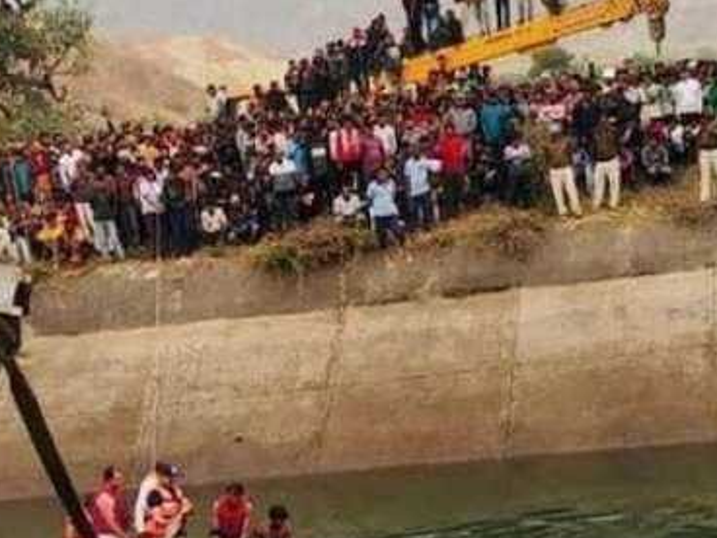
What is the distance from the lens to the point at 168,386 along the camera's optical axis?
113ft

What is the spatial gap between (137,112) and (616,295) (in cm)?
4457

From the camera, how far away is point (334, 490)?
31.0 m

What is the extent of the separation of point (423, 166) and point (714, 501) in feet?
31.6

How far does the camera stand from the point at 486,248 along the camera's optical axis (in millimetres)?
34214

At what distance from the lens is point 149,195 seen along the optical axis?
35720 mm

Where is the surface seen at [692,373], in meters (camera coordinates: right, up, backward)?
(5.30, -1.65, -31.44)

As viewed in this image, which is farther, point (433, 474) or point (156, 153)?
point (156, 153)

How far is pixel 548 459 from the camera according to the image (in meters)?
31.0

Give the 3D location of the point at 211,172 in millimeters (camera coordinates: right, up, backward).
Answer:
(-2701, 1771, -36022)

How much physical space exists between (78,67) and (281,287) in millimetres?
19664

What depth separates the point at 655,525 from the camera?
84.4 ft

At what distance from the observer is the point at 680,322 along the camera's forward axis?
1268 inches

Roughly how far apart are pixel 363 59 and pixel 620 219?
807 cm

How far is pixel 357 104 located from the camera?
118 feet

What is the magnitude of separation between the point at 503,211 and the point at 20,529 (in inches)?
396

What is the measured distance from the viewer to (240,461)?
32.8 meters

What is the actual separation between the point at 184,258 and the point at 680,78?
950cm

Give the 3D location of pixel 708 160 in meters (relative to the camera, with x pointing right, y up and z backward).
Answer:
(5.90, 1.83, -33.38)

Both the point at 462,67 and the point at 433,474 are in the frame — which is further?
the point at 462,67

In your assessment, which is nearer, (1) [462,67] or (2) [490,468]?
(2) [490,468]
